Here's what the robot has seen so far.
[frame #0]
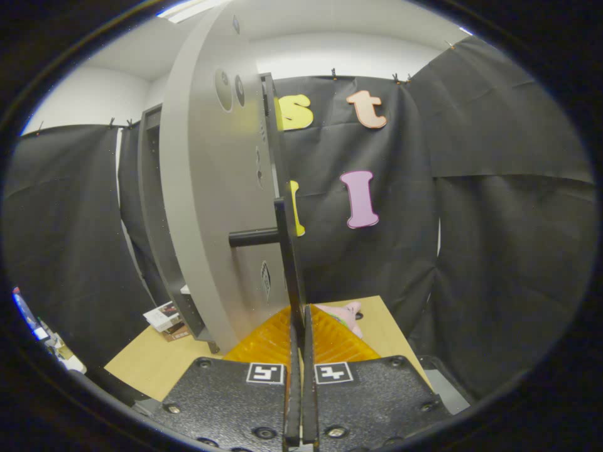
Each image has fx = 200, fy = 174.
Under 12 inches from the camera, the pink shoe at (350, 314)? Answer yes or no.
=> no
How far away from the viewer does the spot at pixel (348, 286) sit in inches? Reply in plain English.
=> Relative to the camera, the spot at pixel (348, 286) sits at a depth of 41.1 inches.
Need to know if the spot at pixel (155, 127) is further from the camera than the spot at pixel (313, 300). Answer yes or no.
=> no
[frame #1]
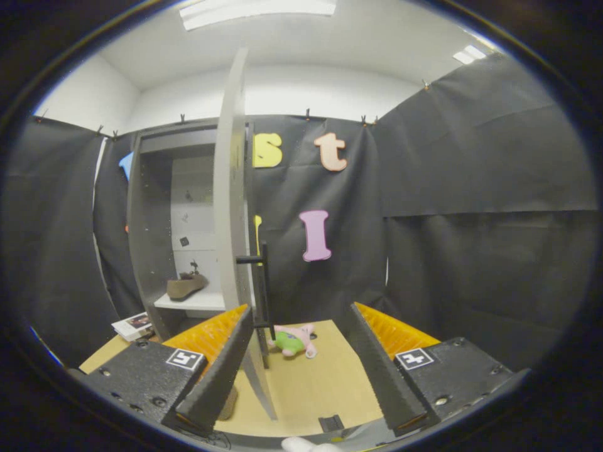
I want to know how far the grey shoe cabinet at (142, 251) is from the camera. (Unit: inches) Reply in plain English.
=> The grey shoe cabinet at (142, 251) sits 20.0 inches from the camera.
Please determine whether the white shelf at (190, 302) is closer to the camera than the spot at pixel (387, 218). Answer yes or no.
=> yes
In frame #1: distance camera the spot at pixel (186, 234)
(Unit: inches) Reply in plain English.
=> The z-distance from the camera to the spot at pixel (186, 234) is 29.6 inches.
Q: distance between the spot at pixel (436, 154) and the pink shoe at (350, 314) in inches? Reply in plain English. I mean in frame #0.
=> The estimated distance from the pink shoe at (350, 314) to the spot at pixel (436, 154) is 38.1 inches.
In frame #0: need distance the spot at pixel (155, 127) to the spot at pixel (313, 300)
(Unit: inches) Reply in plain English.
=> The distance separating the spot at pixel (155, 127) and the spot at pixel (313, 300) is roughly 45.8 inches.
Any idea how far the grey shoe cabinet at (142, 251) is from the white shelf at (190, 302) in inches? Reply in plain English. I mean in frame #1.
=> From the grey shoe cabinet at (142, 251) to the white shelf at (190, 302) it is 10.0 inches.
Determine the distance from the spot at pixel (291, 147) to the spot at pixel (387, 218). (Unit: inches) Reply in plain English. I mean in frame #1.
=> The actual distance between the spot at pixel (291, 147) and the spot at pixel (387, 218) is close to 29.4 inches.
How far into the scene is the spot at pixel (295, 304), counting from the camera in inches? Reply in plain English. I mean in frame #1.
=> In camera coordinates, the spot at pixel (295, 304) has a depth of 43.4 inches.
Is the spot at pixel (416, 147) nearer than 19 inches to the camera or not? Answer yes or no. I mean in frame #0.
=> no
